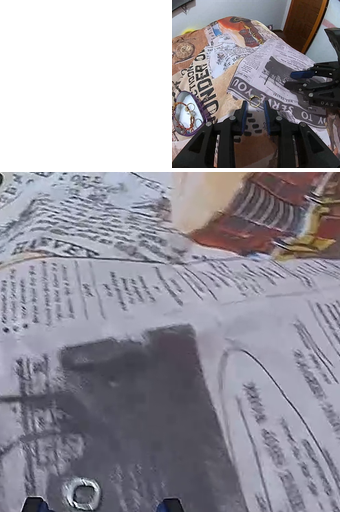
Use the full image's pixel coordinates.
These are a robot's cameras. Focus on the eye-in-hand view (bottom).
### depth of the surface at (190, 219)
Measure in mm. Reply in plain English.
The range from the camera to the surface at (190, 219) is 278 mm.

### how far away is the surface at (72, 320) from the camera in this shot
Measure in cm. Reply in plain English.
Seen from the camera, the surface at (72, 320) lies at a depth of 15.8 cm.

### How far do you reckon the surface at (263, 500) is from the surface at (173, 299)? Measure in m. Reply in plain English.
The actual distance between the surface at (263, 500) and the surface at (173, 299) is close to 0.094 m.

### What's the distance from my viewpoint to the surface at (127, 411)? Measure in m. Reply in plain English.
Seen from the camera, the surface at (127, 411) lies at a depth of 0.142 m.

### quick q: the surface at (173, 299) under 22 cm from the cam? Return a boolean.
True

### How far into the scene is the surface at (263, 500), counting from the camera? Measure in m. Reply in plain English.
Looking through the camera, the surface at (263, 500) is about 0.126 m away.

